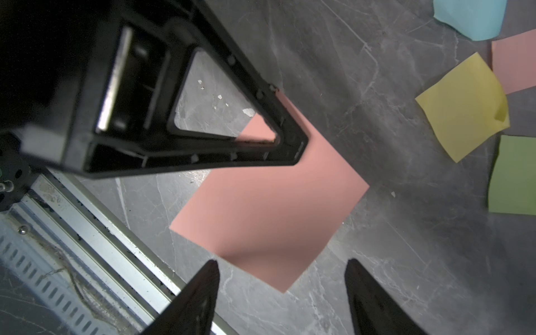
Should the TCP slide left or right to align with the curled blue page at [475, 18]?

In the photo, the curled blue page at [475, 18] is found to the right of the gripper.

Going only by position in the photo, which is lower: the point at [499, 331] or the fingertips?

In the photo, the point at [499, 331] appears lower than the fingertips.

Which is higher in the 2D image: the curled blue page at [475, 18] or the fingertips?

The curled blue page at [475, 18] is higher in the 2D image.

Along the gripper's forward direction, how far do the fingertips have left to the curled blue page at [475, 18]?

The remaining forward travel before the fingers are even with the curled blue page at [475, 18] is 164 mm.

